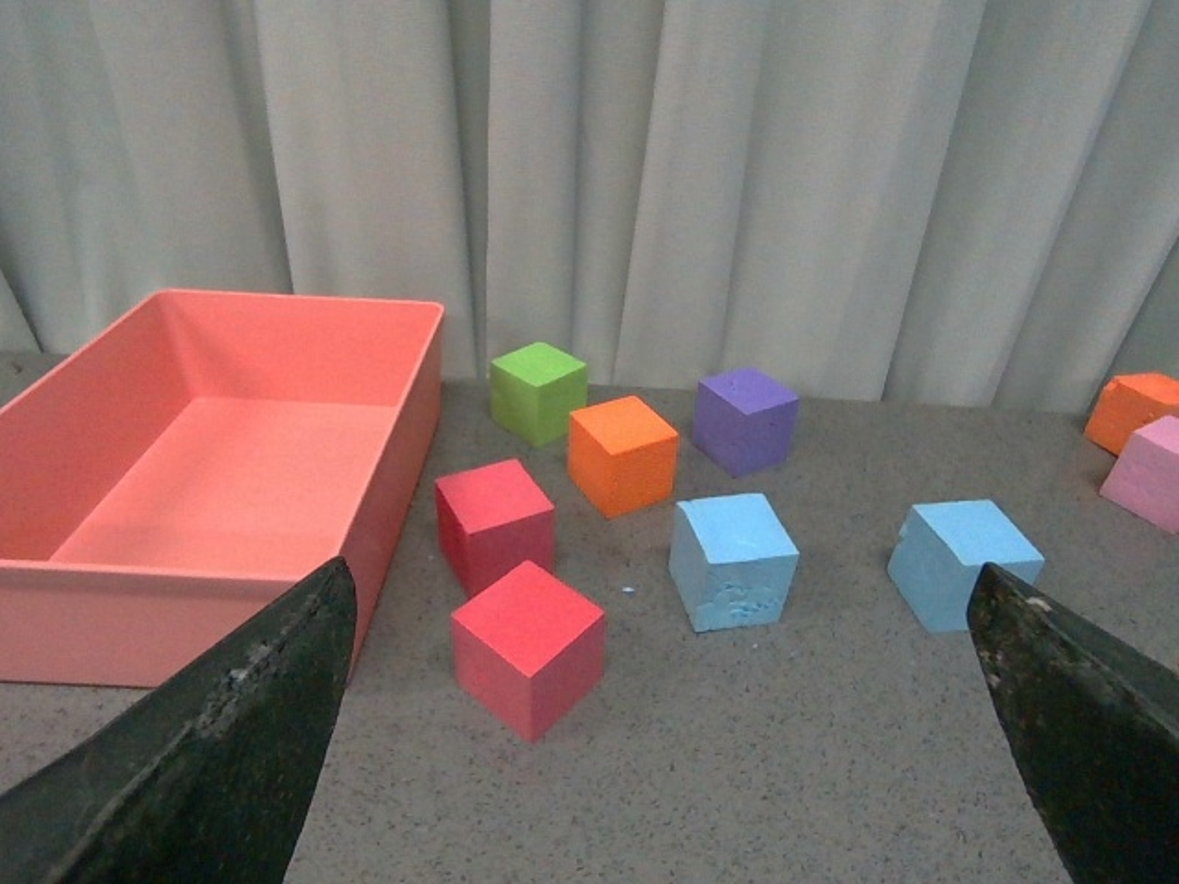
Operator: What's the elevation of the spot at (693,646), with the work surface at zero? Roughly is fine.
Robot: 0mm.
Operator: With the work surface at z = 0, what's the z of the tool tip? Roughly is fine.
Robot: 278mm.
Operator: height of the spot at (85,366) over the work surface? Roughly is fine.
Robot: 92mm.
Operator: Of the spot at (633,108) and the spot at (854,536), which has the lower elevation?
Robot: The spot at (854,536).
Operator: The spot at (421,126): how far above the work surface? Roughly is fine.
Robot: 229mm.
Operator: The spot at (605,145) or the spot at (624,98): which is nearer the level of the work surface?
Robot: The spot at (605,145).
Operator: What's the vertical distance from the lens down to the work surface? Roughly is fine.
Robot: 350mm.
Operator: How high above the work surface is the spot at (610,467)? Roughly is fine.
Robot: 49mm.
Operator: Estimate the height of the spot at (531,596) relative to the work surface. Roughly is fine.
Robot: 59mm.
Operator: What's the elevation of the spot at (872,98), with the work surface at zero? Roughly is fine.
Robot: 273mm.
